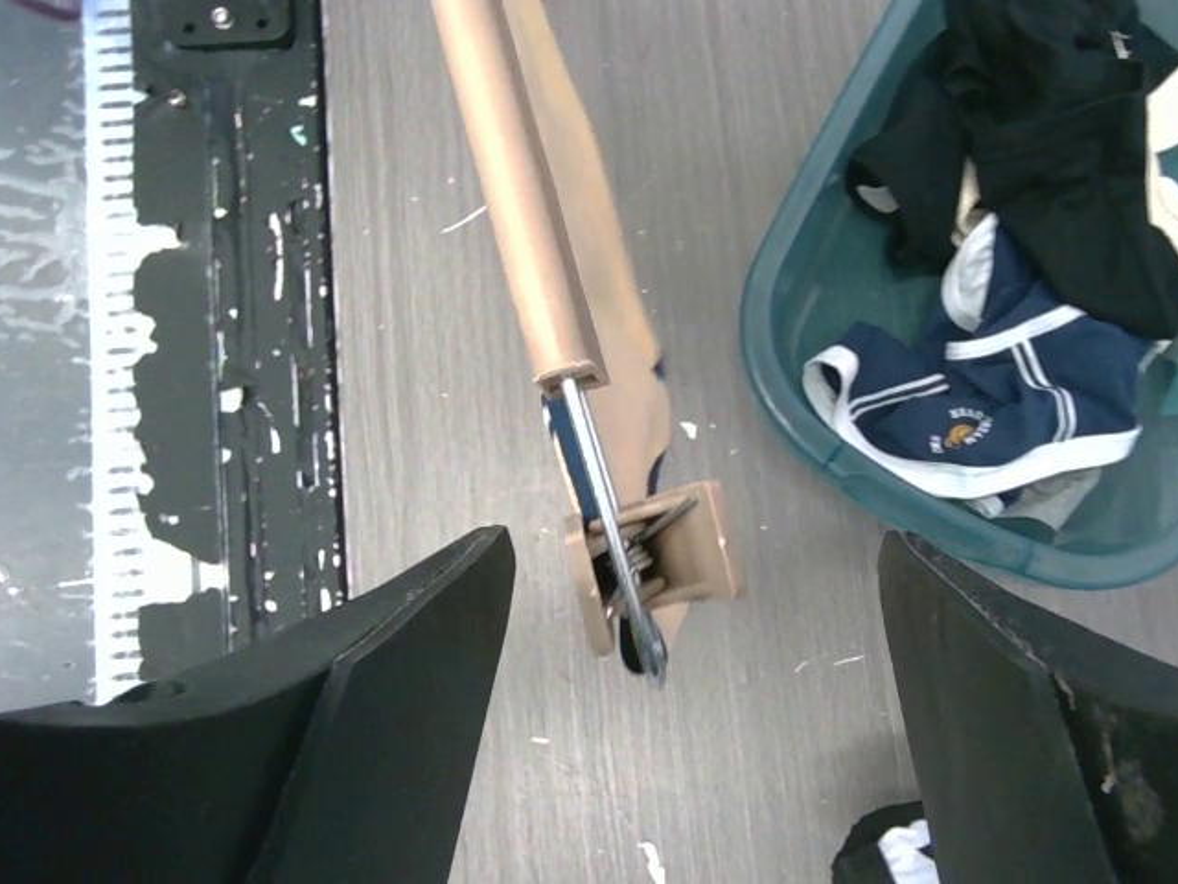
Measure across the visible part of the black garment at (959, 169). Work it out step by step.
Real span ≈ 14.7 cm
Edge pixels: (849, 169), (1145, 169)
Span in the image = 1145 − 849 = 296 px
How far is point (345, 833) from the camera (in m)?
0.082
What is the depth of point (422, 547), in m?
0.431
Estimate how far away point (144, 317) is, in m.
0.433
